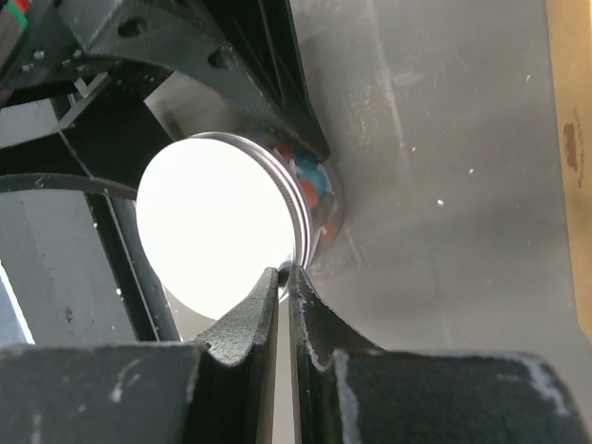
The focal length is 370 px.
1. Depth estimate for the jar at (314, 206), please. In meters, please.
The distance from the camera to the jar at (314, 206) is 0.169 m.
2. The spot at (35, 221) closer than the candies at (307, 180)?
Nope.
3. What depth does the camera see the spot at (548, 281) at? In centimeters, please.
From the lens, the spot at (548, 281) is about 18.0 cm away.
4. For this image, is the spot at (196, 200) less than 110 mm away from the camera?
Nope.
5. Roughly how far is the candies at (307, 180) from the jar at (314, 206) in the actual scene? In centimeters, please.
The distance of the candies at (307, 180) from the jar at (314, 206) is about 1.2 cm.
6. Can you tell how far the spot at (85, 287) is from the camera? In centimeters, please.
The spot at (85, 287) lies at roughly 28.8 cm from the camera.
